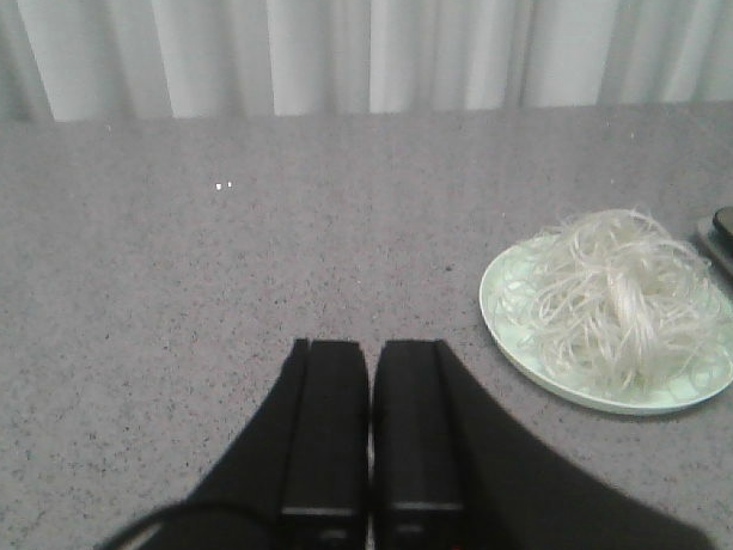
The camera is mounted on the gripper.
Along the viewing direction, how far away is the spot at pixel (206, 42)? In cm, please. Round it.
72 cm
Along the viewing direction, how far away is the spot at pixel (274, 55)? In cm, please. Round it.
72 cm
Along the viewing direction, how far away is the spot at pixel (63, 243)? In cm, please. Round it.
55 cm
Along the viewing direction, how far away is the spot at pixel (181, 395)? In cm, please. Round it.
41 cm
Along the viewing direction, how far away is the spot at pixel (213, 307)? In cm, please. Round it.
47 cm
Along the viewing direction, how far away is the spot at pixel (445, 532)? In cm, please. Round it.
8 cm
